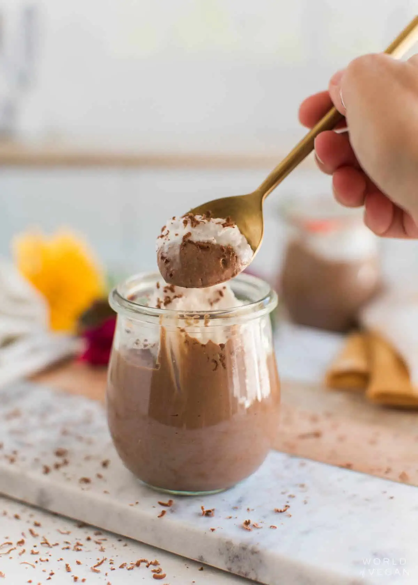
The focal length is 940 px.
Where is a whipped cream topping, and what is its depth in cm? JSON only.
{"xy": [204, 234], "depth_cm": 36.9}
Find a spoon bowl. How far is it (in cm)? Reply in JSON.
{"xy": [239, 215], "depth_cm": 38.3}
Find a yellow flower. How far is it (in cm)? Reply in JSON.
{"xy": [60, 274], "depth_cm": 64.8}
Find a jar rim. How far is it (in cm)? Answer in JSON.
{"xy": [208, 316], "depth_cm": 36.7}
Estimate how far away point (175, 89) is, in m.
0.888
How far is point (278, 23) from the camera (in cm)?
84.1
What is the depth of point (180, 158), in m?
0.864
